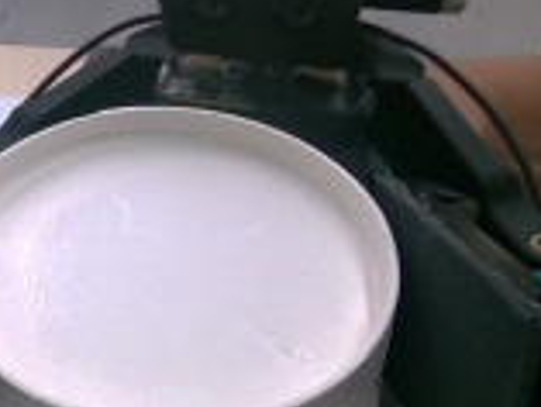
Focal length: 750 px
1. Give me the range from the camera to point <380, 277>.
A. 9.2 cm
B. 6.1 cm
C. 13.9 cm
A
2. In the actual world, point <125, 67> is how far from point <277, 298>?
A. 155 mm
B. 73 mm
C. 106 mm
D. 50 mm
C
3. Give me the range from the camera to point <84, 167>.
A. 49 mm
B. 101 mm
B
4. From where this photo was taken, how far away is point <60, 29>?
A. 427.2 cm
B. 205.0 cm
B
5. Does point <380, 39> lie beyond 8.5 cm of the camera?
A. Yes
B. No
A
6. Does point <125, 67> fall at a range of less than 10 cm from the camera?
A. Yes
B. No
B
